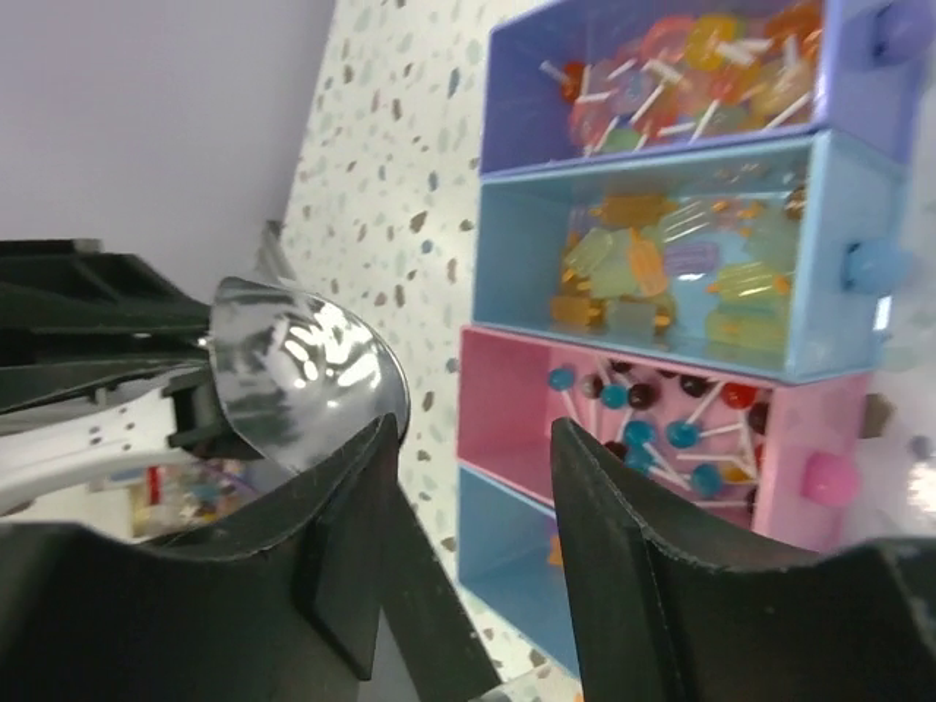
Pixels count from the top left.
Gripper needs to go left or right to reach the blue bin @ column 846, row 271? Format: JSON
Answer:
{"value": "right"}
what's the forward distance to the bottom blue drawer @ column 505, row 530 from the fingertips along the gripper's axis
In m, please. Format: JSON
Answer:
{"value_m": 0.057}
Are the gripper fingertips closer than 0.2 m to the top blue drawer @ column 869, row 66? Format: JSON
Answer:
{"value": true}
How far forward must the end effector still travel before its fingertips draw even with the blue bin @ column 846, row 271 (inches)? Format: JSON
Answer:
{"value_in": 2.4}
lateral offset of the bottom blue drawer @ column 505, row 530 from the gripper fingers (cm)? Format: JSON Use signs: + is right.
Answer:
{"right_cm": 1.6}
